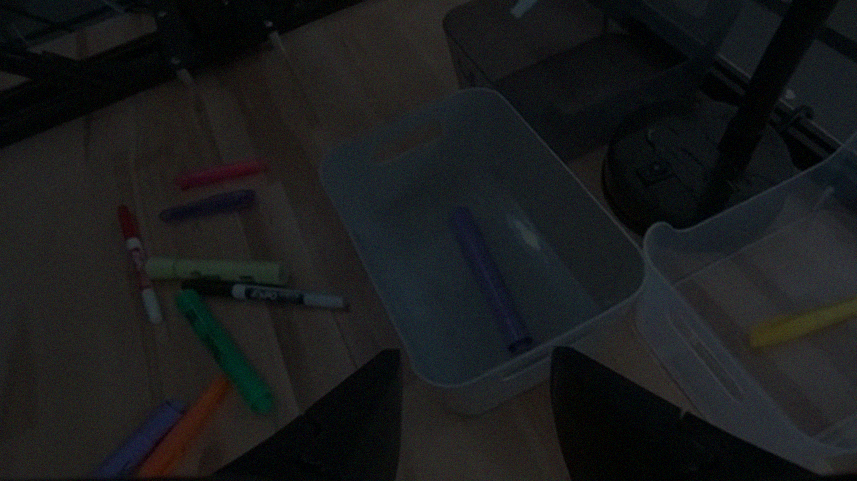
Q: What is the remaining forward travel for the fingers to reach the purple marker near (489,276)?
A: 9.2 inches more.
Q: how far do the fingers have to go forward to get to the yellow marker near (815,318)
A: Close to 7.2 inches.
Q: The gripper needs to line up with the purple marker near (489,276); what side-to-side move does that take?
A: 1.1 inches right to line up with the purple marker near (489,276).
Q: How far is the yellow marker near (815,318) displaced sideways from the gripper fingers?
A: Just about 8.7 inches right.
